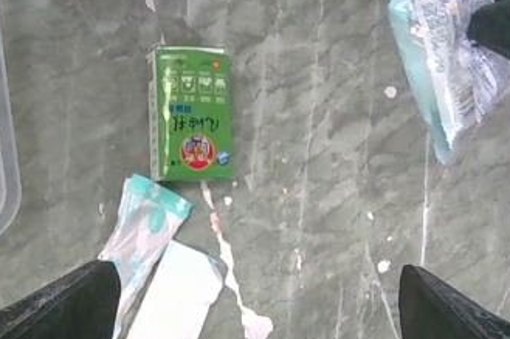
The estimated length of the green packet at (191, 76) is 5.7 centimetres.
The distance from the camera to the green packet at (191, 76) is 26.0 centimetres.
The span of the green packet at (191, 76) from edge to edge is 3.5 centimetres.
